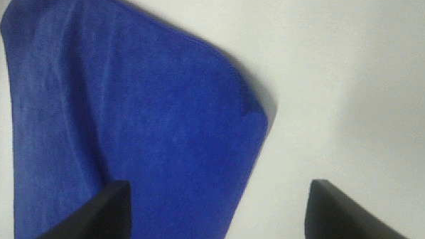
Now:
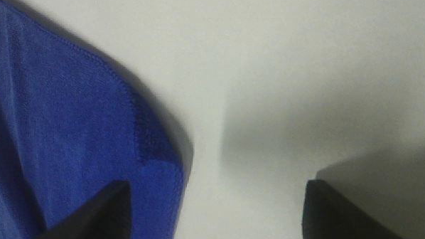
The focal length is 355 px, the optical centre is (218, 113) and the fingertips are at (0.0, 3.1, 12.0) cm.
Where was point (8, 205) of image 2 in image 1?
[82, 164]
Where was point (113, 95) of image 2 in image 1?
[213, 72]
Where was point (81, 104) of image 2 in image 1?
[178, 81]
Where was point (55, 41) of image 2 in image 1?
[163, 33]
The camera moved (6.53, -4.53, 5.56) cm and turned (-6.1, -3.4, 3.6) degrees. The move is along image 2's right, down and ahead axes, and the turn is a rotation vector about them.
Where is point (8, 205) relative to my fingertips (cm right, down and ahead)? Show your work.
Match in image 1: (82, 164)
Lens distortion: small
With the camera's turn undone = (82, 164) rotated by (6.1, 3.4, -3.6) degrees = (109, 133)
Parallax in x = 109 - 8 = 101 px
Pixels from centre = 109 - 218 = -109 px
Depth = (focal length * move right - pixels from centre * move ahead) / parallax = (355 * 6.53 - (-109) * 5.56) / 101 = (2318.15 - (-606.04)) / 101 = 2924.19 / 101 = 29.0 cm
Right of the camera: about -16.9 cm
Down from the camera: about 7.5 cm
From the fingertips = (right, down, depth) - fingertips = (-16.9, 7.5, 29.0) - (0.0, 3.1, 12.0) = (-16.9, 4.4, 17.0) cm
Between the fingers? no
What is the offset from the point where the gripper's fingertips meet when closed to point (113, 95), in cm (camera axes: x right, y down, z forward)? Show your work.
Match in image 1: (213, 72)
Lens distortion: small
With the camera's turn undone = (213, 72) rotated by (6.1, 3.4, -3.6) degrees = (230, 33)
Parallax in x = 230 - 113 = 117 px
Pixels from centre = 230 - 218 = 12 px
Depth = (focal length * move right - pixels from centre * move ahead) / parallax = (355 * 6.53 - 12 * 5.56) / 117 = (2318.15 - 66.72) / 117 = 2251.43 / 117 = 19.2 cm
Right of the camera = (x - centre x) * depth / focal length = (113 - 218) * 19.2 / 355 = -5.7 cm
Down from the camera = (y - centre y) * depth / focal length = (95 - 113) * 19.2 / 355 = -1.0 cm
From the fingertips = (right, down, depth) - fingertips = (-5.7, -1.0, 19.2) - (0.0, 3.1, 12.0) = (-5.7, -4.1, 7.2) cm
Between the fingers? no
